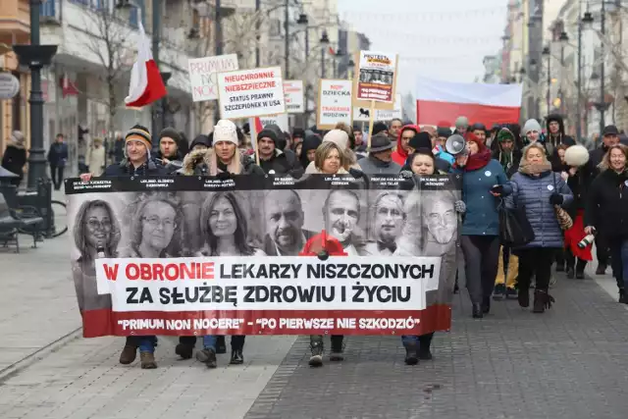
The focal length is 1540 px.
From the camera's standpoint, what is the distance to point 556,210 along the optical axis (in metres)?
14.4

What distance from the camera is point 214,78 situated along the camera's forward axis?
69.6 feet

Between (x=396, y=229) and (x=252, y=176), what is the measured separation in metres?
1.10

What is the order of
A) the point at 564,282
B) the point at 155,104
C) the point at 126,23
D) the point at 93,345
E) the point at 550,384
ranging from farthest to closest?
the point at 126,23 > the point at 155,104 > the point at 564,282 > the point at 93,345 > the point at 550,384

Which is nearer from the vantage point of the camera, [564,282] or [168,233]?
[168,233]

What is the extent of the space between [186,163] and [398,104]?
2513 cm

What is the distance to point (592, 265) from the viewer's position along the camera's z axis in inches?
795

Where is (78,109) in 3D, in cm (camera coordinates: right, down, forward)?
(-821, -350, 5400)

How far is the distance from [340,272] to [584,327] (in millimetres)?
3192

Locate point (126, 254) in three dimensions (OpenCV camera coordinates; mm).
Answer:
(-1338, 321, 11000)

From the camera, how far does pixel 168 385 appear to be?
10.1 metres

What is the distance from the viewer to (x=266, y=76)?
15.7 metres

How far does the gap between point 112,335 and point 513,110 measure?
14930 millimetres

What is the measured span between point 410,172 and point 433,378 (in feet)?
5.31

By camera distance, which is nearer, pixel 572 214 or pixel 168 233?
pixel 168 233

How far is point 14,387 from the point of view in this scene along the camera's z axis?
1009 centimetres

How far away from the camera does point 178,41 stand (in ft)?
227

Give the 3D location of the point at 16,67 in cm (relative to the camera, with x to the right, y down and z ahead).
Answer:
(-836, -399, 4338)

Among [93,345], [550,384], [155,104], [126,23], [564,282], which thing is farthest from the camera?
[126,23]

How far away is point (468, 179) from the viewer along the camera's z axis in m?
14.3

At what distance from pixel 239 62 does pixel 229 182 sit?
212 ft

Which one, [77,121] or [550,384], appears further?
[77,121]

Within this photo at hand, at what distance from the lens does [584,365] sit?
35.6ft
